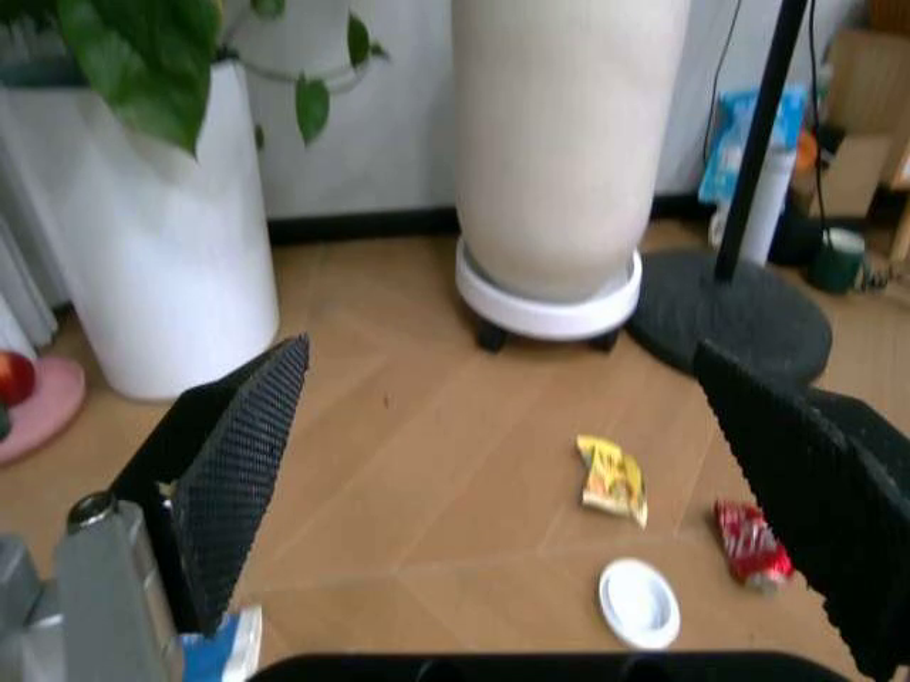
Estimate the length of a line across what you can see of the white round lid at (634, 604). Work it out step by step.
Real size ~ 9.6 cm
Edges: (600, 604), (678, 604)
Apparent size = 678 - 600 = 78 px
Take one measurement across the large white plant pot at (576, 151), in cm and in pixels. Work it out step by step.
Real size ~ 34.7 cm
Edges: (457, 151), (659, 151)
Apparent size = 659 - 457 = 202 px
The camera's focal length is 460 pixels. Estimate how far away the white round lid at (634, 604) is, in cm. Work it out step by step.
Distance from the camera = focal length * real size / apparent size = 460 * 9.6 / 78 = 56.6 cm
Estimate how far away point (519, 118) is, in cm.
71.8
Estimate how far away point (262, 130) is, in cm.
106.2
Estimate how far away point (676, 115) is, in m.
1.258
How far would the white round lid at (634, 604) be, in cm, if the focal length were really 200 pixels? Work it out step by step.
Distance from the camera = focal length * real size / apparent size = 200 * 9.6 / 78 = 24.6 cm
